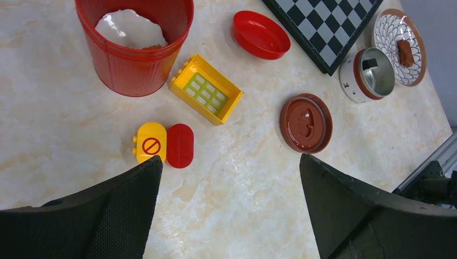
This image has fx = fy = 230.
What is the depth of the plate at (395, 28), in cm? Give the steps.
Actual span ≈ 20.2 cm
Edge pixels: (380, 14), (422, 78)
Span in pixels = sqrt((422 - 380)^2 + (78 - 14)^2) = 77 px
Depth = focal length * actual span / span in pixels = 230 * 20.2 / 77 = 60.3 cm
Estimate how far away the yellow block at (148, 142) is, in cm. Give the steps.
Actual span ≈ 4.2 cm
Edge pixels: (133, 142), (166, 142)
Span in pixels = 166 - 133 = 33 px
Depth = focal length * actual span / span in pixels = 230 * 4.2 / 33 = 29.3 cm
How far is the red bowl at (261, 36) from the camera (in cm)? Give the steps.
Actual span ≈ 10.9 cm
Edge pixels: (233, 18), (285, 52)
Span in pixels = sqrt((285 - 233)^2 + (52 - 18)^2) = 62 px
Depth = focal length * actual span / span in pixels = 230 * 10.9 / 62 = 40.4 cm
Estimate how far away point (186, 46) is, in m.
0.385
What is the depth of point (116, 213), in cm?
8.8
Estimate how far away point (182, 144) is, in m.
0.329
